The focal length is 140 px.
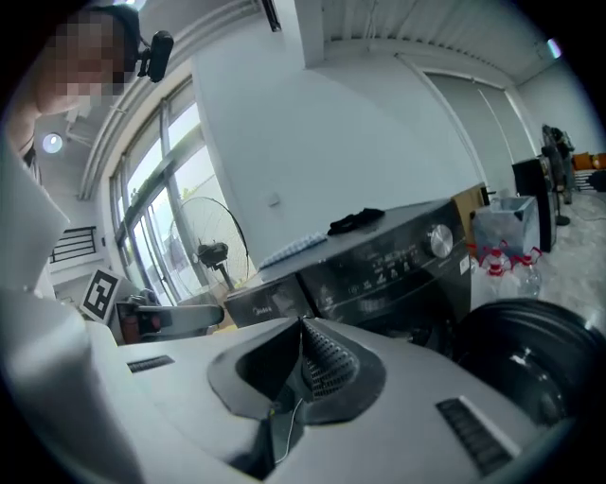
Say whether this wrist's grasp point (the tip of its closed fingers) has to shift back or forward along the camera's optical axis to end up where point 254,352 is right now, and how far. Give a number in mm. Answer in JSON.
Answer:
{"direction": "back", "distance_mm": 40}

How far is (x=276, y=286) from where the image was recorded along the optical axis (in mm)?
269

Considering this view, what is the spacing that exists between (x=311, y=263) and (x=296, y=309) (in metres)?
0.099

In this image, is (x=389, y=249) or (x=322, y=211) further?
(x=322, y=211)

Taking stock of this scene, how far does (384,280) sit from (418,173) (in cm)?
114.9

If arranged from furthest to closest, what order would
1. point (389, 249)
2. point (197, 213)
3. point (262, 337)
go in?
point (197, 213) > point (389, 249) > point (262, 337)

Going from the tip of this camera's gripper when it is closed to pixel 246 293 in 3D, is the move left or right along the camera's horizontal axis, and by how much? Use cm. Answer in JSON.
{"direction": "left", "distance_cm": 11.3}

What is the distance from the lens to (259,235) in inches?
42.34

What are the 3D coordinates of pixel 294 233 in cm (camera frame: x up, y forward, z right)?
(9.3, 104.2, -7.0)

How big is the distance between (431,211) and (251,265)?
1.144 metres

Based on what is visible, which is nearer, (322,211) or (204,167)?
(322,211)

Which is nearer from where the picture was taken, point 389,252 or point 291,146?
point 389,252

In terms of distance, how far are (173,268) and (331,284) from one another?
234.9 centimetres

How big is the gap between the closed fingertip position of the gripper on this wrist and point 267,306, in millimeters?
197

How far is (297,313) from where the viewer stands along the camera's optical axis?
0.888 ft

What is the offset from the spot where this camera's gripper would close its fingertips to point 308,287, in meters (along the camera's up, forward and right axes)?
(-0.027, 0.157, 0.016)

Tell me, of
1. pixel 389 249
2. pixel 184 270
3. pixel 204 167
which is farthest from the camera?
pixel 184 270

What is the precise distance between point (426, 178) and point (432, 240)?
3.600ft

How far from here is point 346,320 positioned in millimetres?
263

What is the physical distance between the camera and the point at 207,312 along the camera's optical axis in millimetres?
142

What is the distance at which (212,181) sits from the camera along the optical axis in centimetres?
137.5

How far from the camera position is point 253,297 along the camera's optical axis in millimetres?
279

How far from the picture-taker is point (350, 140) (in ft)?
2.916

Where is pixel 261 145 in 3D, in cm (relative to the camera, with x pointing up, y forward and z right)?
(79.0, 96.1, -32.6)

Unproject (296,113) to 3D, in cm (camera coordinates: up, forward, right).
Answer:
(104.5, 89.2, -5.3)

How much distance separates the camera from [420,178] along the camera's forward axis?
2.841 feet

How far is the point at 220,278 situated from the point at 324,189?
1.110 metres
